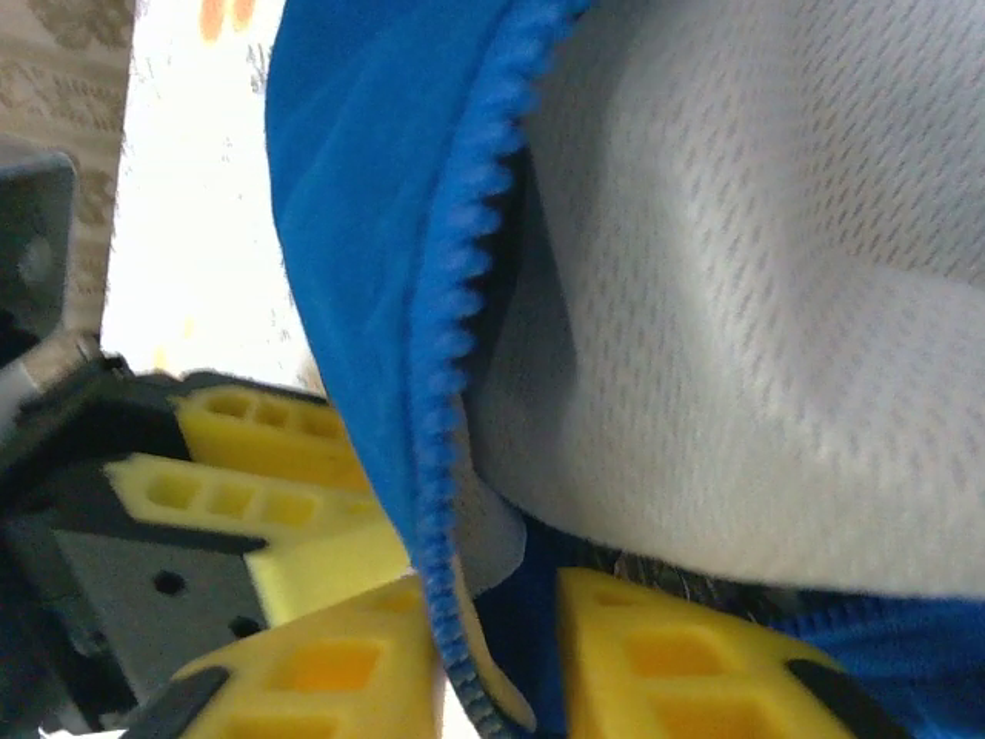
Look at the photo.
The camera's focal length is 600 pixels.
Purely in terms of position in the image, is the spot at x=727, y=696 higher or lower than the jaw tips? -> Lower.
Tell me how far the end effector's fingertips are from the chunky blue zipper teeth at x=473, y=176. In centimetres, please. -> 6.6 cm.
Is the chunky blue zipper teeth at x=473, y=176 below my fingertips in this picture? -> No.
